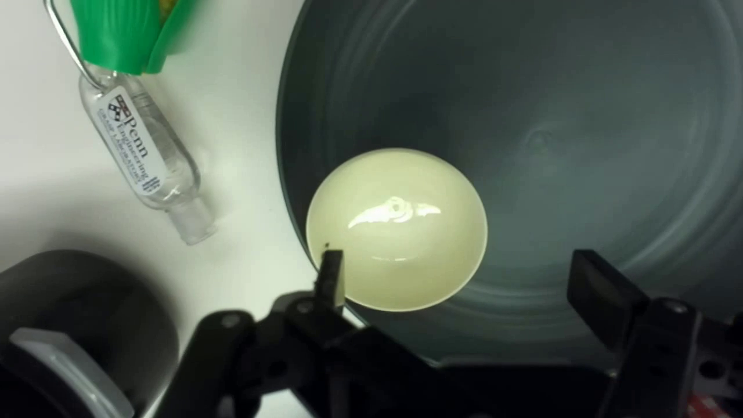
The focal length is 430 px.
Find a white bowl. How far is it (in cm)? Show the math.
Location: (398, 226)
Edge pixels: (336, 167), (459, 290)
Apparent size = √((459 − 336)² + (290 − 167)²) = 174 px
Real size ≈ 7.8 cm
Depth = focal length × real size ÷ apparent size = 430 × 7.8 ÷ 174 = 19.3 cm
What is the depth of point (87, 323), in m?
0.200
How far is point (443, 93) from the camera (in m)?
0.211
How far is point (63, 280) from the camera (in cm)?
21.4
